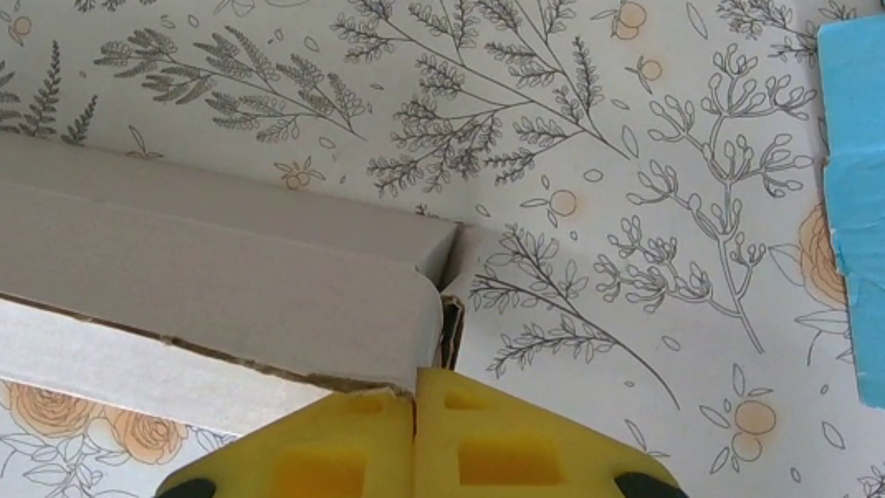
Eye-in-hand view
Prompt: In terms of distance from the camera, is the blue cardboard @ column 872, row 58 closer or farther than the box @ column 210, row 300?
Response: farther

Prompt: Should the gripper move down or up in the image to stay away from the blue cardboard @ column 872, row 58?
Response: down

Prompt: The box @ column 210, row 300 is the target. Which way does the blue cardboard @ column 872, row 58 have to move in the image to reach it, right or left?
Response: left

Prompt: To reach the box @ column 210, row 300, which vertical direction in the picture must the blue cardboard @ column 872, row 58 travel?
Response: down

